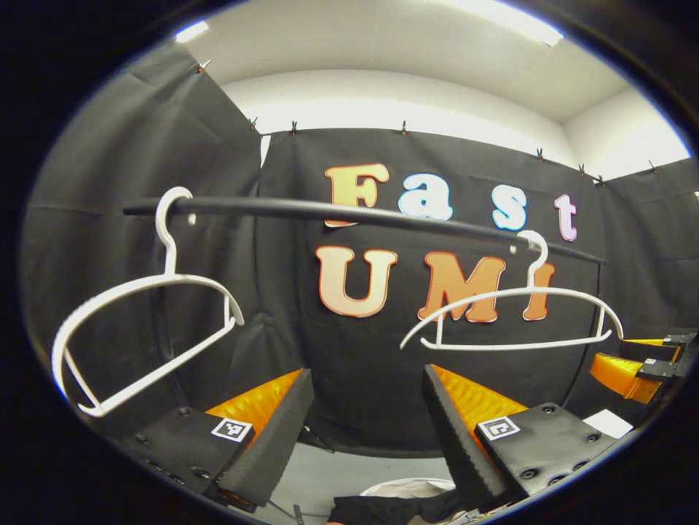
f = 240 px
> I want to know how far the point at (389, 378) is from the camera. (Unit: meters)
approximately 0.975 m
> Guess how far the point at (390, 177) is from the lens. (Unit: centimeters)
approximately 105.7 cm
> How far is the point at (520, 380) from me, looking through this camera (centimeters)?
approximately 83.7 cm
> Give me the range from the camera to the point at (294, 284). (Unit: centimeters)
approximately 108.2 cm
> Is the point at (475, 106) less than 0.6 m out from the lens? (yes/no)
no
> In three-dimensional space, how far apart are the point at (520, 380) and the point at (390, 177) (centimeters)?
approximately 140.3 cm
